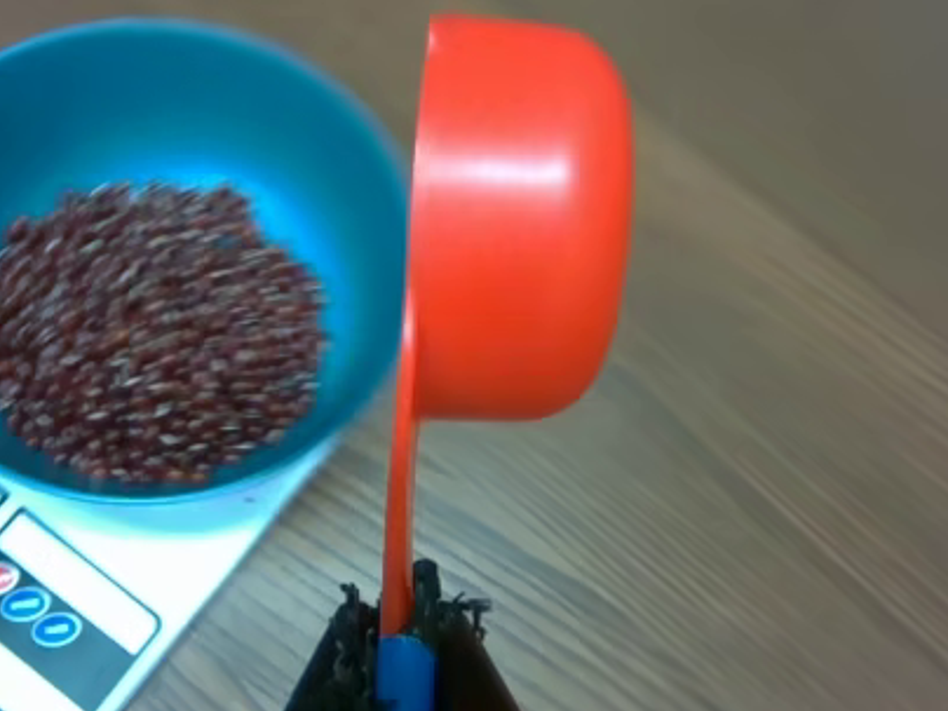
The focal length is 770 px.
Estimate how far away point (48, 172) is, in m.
0.285
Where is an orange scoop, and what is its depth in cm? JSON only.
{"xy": [519, 202], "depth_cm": 9.1}
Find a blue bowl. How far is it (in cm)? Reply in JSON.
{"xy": [130, 99], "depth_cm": 28.2}
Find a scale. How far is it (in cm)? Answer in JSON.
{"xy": [31, 594], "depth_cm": 26.9}
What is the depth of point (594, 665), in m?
0.324
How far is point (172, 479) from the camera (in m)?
0.260
